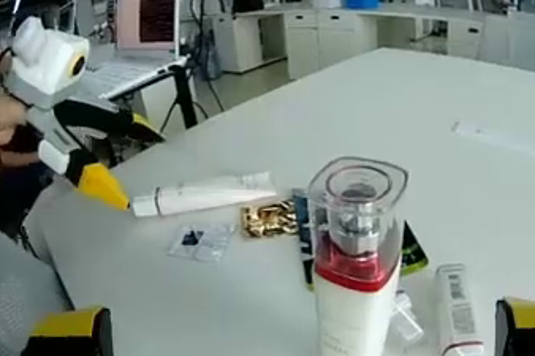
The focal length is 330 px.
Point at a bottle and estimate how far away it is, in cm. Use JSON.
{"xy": [355, 193], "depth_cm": 13.5}
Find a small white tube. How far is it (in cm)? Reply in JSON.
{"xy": [456, 314], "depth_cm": 20.9}
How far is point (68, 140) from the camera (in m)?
0.246
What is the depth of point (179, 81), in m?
0.763
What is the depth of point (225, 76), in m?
3.737
